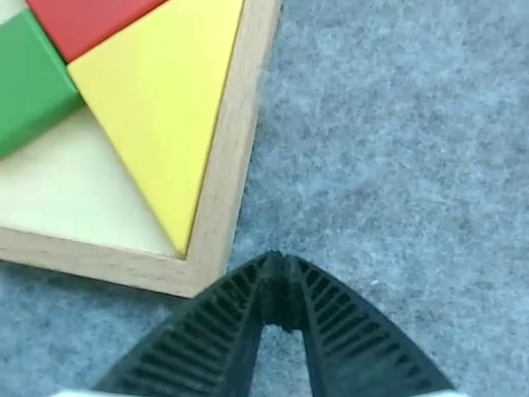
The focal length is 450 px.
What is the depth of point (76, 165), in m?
0.142
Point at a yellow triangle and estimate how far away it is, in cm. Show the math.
Position in the image: (151, 82)
Endpoints: (67, 67), (218, 102)
Apparent span = √((218 − 67)² + (102 − 67)²) = 155 px
True span ≈ 4.7 cm
Depth = focal length × true span / apparent span = 450 × 4.7 / 155 = 13.6 cm
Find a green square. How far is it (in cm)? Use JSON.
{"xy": [27, 92], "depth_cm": 13.7}
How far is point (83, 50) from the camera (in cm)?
13.8
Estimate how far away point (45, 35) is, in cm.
14.0
